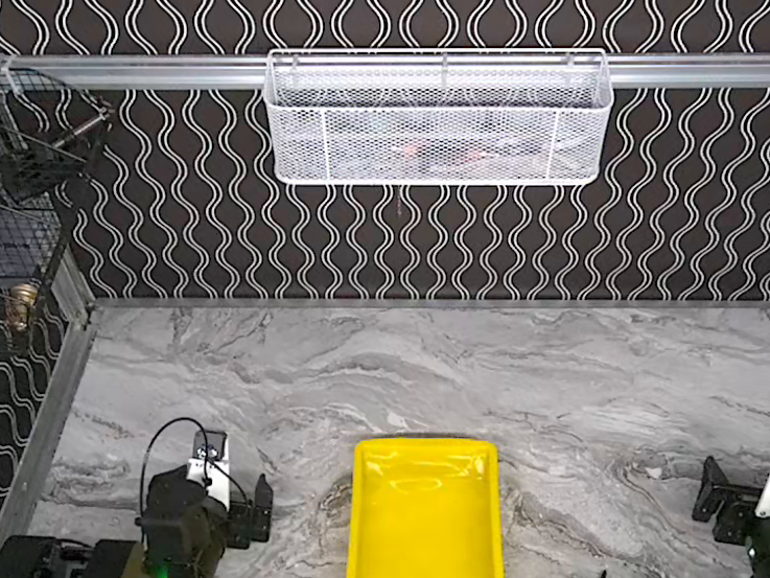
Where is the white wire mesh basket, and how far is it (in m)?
(429, 101), 0.606 m
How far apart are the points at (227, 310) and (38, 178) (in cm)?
35.3
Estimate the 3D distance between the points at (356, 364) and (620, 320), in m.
0.42
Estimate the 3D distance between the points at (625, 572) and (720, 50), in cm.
65.0
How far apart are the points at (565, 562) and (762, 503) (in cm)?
24.4
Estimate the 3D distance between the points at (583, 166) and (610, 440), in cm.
37.0
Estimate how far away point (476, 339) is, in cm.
118.9
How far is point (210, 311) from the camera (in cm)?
122.2
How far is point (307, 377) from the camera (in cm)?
114.4
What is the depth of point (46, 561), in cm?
55.8
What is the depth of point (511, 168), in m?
0.92
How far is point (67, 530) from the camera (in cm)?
99.0
